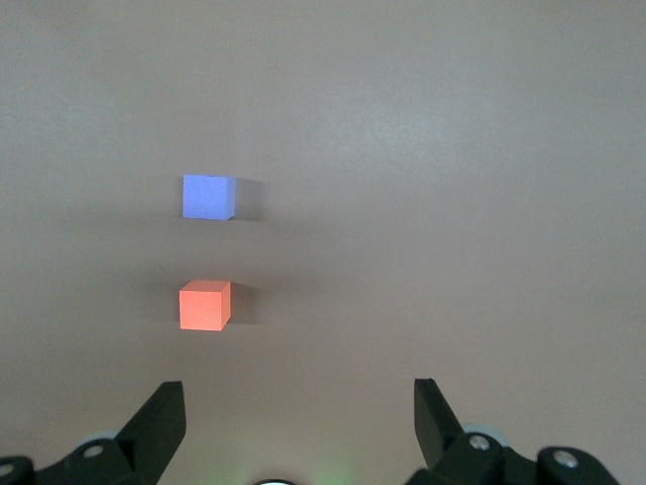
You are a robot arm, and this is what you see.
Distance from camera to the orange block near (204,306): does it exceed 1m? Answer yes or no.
no
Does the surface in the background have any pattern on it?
No, it looks plain grey with a soft sheen and no obvious pattern.
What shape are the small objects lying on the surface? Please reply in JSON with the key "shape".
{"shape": "cube"}
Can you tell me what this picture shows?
A blue block and an orange block sit on a plain grey surface, with the two black fingers of a gripper reaching in from the bottom corners.
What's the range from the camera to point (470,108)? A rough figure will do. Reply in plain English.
Maybe 0.58m.
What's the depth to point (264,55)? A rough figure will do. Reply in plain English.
Point (264,55) sits about 0.56m away.
